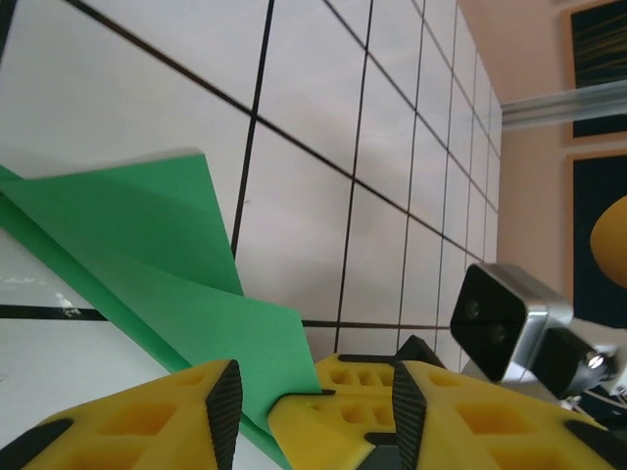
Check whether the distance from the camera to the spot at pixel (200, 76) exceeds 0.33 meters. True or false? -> false
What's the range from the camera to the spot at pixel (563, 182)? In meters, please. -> 0.703 meters
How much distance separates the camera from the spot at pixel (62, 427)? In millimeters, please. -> 62 millimeters
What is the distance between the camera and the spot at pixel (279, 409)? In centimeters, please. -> 15.4 centimeters
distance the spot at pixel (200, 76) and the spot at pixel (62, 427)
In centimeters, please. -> 14.4 centimeters
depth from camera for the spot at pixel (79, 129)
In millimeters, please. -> 127 millimeters
